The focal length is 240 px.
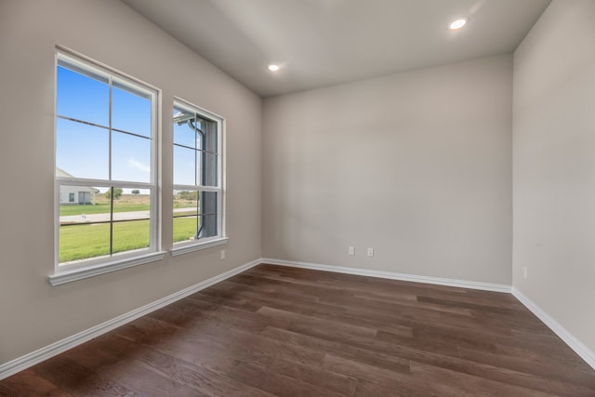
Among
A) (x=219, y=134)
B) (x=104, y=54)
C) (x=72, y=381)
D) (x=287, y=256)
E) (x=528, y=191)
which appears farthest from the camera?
(x=287, y=256)

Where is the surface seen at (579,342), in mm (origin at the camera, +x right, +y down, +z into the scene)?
(2047, 1045, 1718)

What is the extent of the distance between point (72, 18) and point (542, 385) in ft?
13.4

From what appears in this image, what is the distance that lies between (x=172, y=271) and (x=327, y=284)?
1879 millimetres

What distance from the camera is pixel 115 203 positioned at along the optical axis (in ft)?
7.08

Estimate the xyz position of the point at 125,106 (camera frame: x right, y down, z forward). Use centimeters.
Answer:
(-164, -88, 226)

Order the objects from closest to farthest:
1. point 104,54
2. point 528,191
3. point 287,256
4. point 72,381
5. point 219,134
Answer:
point 72,381
point 104,54
point 528,191
point 219,134
point 287,256

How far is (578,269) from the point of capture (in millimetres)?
1758

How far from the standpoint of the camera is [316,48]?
2.77 meters

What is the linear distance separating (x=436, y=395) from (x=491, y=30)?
327cm

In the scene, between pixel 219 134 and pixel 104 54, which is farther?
pixel 219 134

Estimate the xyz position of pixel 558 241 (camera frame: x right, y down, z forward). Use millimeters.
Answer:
(2199, 361, 1997)

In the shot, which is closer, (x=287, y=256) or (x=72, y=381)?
(x=72, y=381)

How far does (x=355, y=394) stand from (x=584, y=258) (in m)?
1.90

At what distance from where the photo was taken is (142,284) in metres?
2.29

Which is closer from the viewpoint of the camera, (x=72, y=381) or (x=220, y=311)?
(x=72, y=381)

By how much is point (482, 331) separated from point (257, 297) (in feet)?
6.99

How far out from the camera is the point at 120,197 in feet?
7.18

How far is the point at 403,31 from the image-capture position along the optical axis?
2.46 meters

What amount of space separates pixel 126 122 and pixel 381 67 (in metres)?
3.06

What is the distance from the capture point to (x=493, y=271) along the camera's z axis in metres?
2.88

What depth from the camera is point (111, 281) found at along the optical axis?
2041 mm

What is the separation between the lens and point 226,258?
335 centimetres
